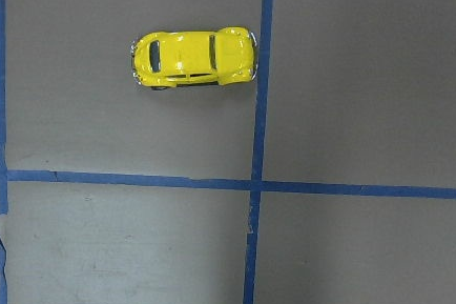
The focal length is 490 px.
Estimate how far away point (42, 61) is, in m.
0.445
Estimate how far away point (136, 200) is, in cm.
46.5
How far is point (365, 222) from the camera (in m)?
0.470
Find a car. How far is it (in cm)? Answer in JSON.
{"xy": [221, 57], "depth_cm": 41.9}
